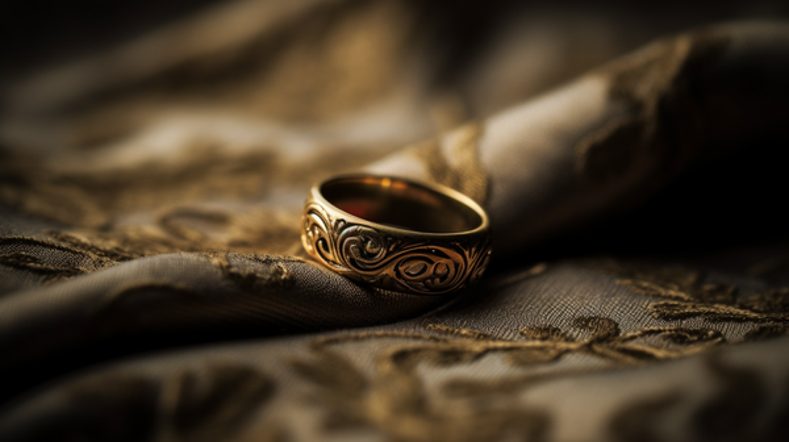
Q1. Quick one: how much further out is pixel 605,221 than the wedding ring at 396,233? Reply in plain English.
A1. The range offset of pixel 605,221 beyond the wedding ring at 396,233 is 0.024 meters.

Q2. How far back from the lens is pixel 654,63? Reply in plain English.
A2. The range from the camera to pixel 654,63 is 0.107 meters.

Q3. What distance is pixel 199,316 from the camera at? Reply in plain English.
A3. In camera coordinates, pixel 199,316 has a depth of 0.075 meters.

Q4. From this vantage point, how far off is pixel 299,307? Reply in plain English.
A4. In camera coordinates, pixel 299,307 has a depth of 0.081 meters.

